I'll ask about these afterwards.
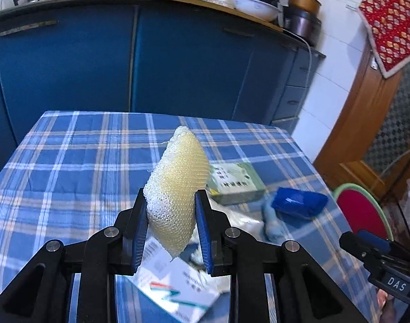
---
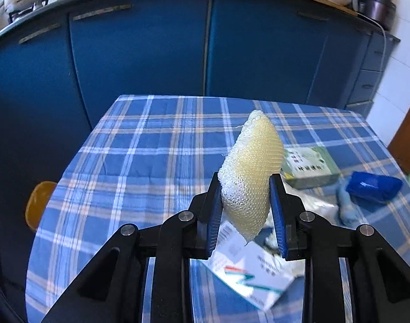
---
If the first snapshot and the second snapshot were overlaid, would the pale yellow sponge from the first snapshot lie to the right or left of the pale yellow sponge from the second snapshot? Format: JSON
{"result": "left"}
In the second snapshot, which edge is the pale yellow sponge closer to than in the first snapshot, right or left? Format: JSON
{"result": "right"}
